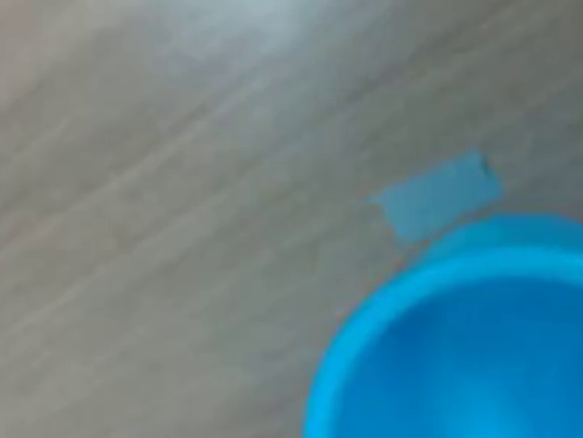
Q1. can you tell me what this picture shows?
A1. it's a blurry view of a round, open blue container in the lower right, with a small blue strip that looks like tape beside it on a greyish-brown surface.

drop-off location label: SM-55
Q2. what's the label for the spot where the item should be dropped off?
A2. SM-55

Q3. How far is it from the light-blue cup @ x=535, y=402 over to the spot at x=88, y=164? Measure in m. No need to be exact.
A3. approximately 0.15 metres

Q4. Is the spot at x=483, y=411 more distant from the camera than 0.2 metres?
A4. yes

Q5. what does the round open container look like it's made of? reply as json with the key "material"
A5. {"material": "plastic"}

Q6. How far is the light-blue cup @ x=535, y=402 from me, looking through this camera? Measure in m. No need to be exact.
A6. approximately 0.26 metres

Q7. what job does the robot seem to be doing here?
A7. can't tell from this view

